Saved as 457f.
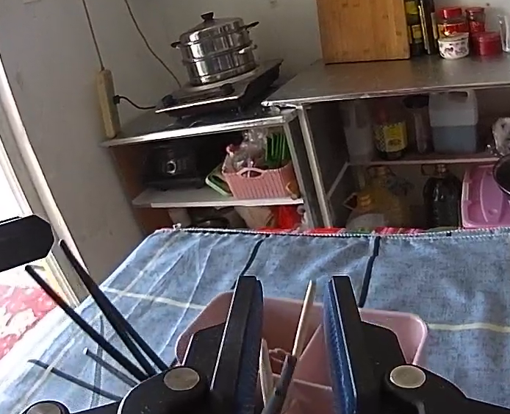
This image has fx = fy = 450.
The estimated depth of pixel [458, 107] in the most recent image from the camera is 1.32 m.
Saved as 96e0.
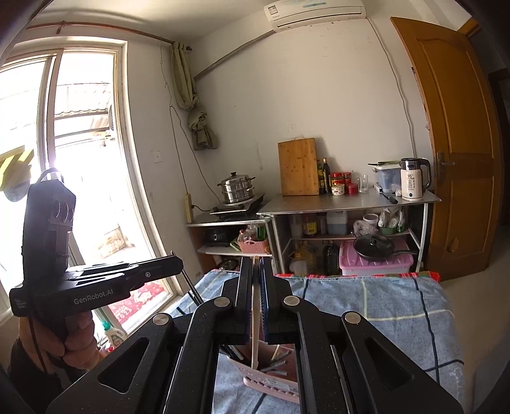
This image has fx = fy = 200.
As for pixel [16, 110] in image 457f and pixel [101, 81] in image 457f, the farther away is pixel [101, 81] in image 457f.
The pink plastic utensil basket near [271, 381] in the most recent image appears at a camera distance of 0.22 m.
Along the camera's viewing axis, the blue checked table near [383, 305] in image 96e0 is 0.37 m out.
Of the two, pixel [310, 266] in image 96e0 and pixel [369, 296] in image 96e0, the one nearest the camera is pixel [369, 296] in image 96e0.
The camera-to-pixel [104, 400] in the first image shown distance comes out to 0.43 m.
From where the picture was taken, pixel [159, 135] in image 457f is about 1.42 m away.
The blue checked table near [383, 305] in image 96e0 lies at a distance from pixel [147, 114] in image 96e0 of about 1.73 m.
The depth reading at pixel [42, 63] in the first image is 1.31 m.
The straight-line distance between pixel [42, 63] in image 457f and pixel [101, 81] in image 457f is 0.23 m.
